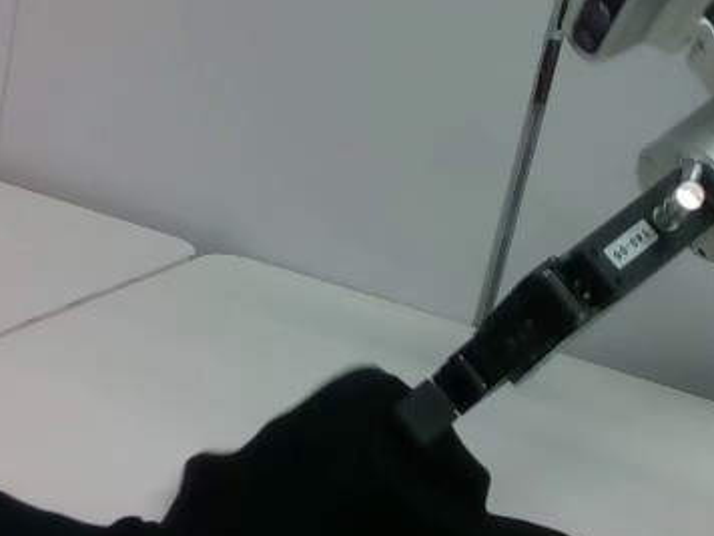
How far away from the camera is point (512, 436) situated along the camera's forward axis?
0.648 meters

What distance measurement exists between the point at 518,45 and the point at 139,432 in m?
0.374

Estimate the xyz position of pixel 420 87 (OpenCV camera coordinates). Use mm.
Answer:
(42, -120, 808)

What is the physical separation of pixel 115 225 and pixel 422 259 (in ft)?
0.700

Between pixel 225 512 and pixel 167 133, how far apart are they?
438 millimetres

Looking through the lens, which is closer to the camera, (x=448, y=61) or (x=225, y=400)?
(x=225, y=400)

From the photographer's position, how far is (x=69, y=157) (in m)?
0.889

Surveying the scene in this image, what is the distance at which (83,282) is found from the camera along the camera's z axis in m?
0.731

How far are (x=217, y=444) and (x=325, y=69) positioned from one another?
343mm

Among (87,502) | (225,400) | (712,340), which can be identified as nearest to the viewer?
(87,502)

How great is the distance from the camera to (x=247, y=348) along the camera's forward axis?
68.9 centimetres

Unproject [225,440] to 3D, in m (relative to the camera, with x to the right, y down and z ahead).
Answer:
(-0.060, 0.079, 0.566)

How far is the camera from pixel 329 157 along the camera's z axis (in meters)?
0.835

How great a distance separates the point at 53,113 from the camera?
885mm

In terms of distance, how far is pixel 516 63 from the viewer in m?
0.787

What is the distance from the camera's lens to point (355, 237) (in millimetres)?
842

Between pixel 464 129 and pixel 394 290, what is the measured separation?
0.122 meters

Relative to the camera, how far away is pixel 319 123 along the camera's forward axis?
2.732 feet

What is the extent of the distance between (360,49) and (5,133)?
0.273 metres

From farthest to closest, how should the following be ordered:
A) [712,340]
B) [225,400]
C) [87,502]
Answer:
[712,340]
[225,400]
[87,502]

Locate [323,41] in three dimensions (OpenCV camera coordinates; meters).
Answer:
(-0.022, -0.152, 0.820)

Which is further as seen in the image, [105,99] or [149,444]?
[105,99]
